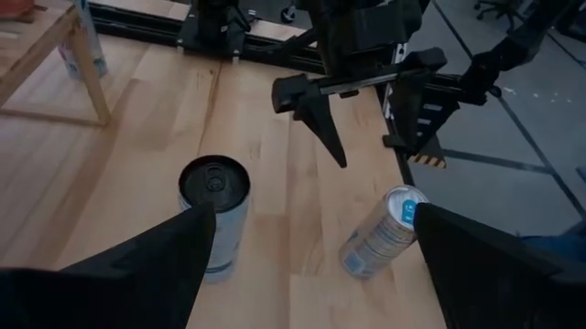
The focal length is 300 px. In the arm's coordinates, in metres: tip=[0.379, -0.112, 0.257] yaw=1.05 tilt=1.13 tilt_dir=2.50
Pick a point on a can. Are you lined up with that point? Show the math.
Can: pixel (214, 179)
Where the gripper would land, going straight down: below the picture
Gap right in the picture ≈ -0.051 m
Gap up in the picture ≈ 0.092 m
Picture right, in the arm's axes = (cos(yaw), sin(yaw)) = (cos(1.05), sin(1.05)) = (0.498, 0.867)
Picture up, in the arm's axes = (-sin(yaw), cos(yaw)) = (-0.867, 0.498)
Move = gap right × picture right + gap up × picture up = -0.051 × (0.498, 0.867) + 0.092 × (-0.867, 0.498) = (-0.105, 0.002) m
Target = tip + move = (0.379, -0.112) + (-0.105, 0.002) = (0.274, -0.110) m
Length of the move = √((-0.105)² + 0.002²) = 0.105 m
Lined up (within 0.02 m)? 0.105 ≥ 0.02, so no
